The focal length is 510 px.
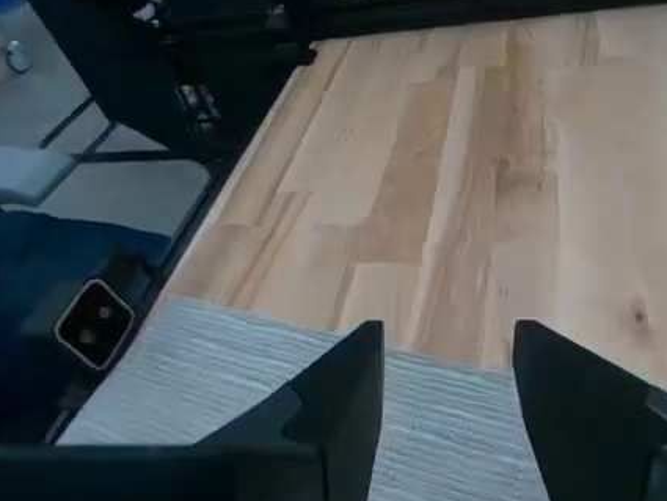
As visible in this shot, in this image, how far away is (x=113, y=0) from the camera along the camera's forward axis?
2.108 ft

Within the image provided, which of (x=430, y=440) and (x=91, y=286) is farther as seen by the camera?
(x=91, y=286)

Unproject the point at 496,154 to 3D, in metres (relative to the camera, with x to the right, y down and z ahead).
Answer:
(0.126, -0.074, 0.380)

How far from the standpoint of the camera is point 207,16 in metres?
0.688

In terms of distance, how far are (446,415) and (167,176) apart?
190.0 cm

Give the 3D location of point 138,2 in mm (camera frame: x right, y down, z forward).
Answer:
(-236, -305, 659)

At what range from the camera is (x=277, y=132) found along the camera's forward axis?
486mm

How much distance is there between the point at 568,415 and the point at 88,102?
2.825 meters

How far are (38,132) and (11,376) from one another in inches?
89.16

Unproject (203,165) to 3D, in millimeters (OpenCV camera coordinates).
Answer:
(-471, -313, 1954)

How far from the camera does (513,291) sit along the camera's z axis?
29.1 centimetres

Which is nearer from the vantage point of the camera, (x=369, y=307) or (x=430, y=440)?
(x=430, y=440)

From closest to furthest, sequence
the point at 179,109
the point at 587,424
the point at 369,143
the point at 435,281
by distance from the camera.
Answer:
1. the point at 587,424
2. the point at 435,281
3. the point at 369,143
4. the point at 179,109

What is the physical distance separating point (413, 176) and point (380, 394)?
12.23 inches

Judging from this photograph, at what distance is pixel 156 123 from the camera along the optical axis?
6.716 feet

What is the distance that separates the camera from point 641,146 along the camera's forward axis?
0.343 meters

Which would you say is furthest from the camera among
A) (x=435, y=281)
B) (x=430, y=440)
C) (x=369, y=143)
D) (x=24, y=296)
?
(x=24, y=296)

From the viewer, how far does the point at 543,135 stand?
1.249 feet

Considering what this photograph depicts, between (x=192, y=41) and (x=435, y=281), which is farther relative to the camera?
(x=192, y=41)

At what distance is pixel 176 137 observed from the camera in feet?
6.619

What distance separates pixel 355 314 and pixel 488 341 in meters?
0.083

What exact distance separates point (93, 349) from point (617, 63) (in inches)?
18.15

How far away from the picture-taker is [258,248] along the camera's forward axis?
0.380 metres
